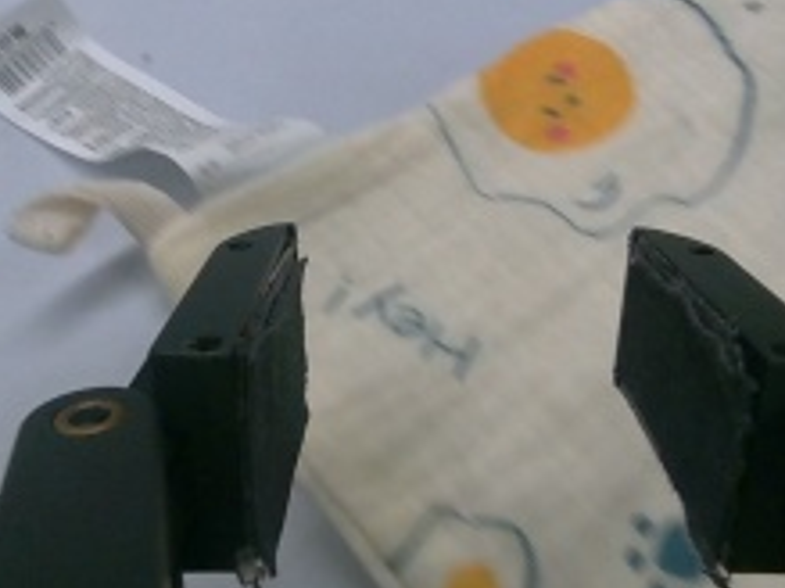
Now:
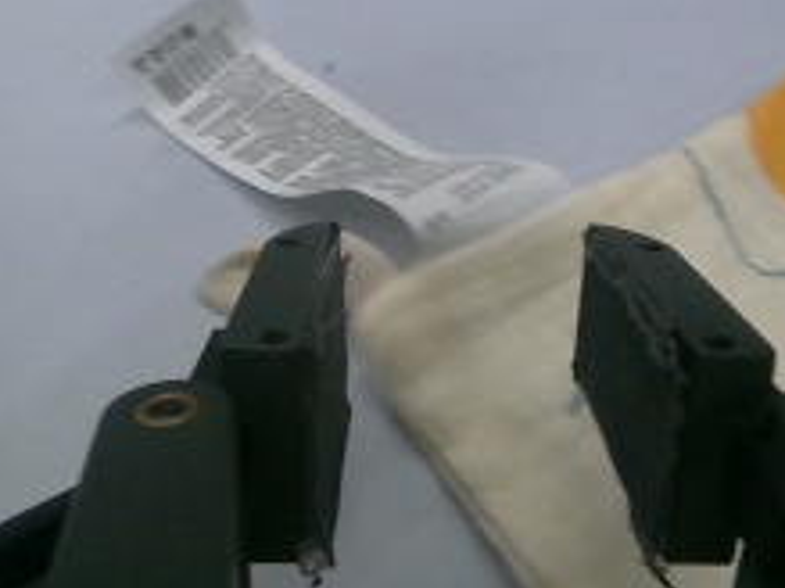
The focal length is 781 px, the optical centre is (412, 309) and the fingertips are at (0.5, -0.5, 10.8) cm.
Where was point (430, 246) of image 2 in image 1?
[204, 189]
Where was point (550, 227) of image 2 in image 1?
[310, 170]
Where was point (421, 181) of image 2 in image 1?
[203, 139]
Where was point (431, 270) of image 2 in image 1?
[210, 209]
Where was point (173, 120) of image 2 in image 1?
[9, 107]
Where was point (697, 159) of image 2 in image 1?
[437, 112]
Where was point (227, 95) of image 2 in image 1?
[57, 84]
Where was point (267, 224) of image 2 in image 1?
[80, 182]
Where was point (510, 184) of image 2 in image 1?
[275, 138]
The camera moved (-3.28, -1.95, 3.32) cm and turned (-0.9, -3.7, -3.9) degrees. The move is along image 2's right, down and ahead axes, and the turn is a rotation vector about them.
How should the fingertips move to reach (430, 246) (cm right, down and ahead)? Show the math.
Match in image 1: (204, 189)
Lens distortion: small
Without the rotation = (204, 189) rotated by (0.9, 3.7, 3.9) degrees = (266, 166)
Disparity in x = 266 - 430 = -164 px
Pixels from centre = 266 - 412 = -146 px
Depth = (focal length * move right - pixels from centre * move ahead) / disparity = (781 * (-3.28) - (-146) * 3.32) / (-164) = (-2561.68 - (-484.72)) / (-164) = -2076.96 / (-164) = 12.7 cm
Right of the camera = (x - centre x) * depth / focal length = (430 - 412) * 12.7 / 781 = 0.3 cm
Down from the camera = (y - centre y) * depth / focal length = (246 - 309) * 12.7 / 781 = -1.0 cm
Offset = (right, down, depth) - fingertips = (0.3, -1.0, 12.7) - (0.5, -0.5, 10.8) = (-0.2, -0.5, 1.9) cm
Between the fingers? no
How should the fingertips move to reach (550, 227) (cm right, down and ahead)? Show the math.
Match in image 1: (310, 170)
Lens distortion: small
Without the rotation = (310, 170) rotated by (0.9, 3.7, 3.9) degrees = (371, 153)
Disparity in x = 371 - 550 = -179 px
Pixels from centre = 371 - 412 = -41 px
Depth = (focal length * move right - pixels from centre * move ahead) / disparity = (781 * (-3.28) - (-41) * 3.32) / (-179) = (-2561.68 - (-136.12)) / (-179) = -2425.56 / (-179) = 13.6 cm
Right of the camera = (x - centre x) * depth / focal length = (550 - 412) * 13.6 / 781 = 2.4 cm
Down from the camera = (y - centre y) * depth / focal length = (227 - 309) * 13.6 / 781 = -1.4 cm
Offset = (right, down, depth) - fingertips = (2.4, -1.4, 13.6) - (0.5, -0.5, 10.8) = (1.9, -0.9, 2.8) cm
Between the fingers? no
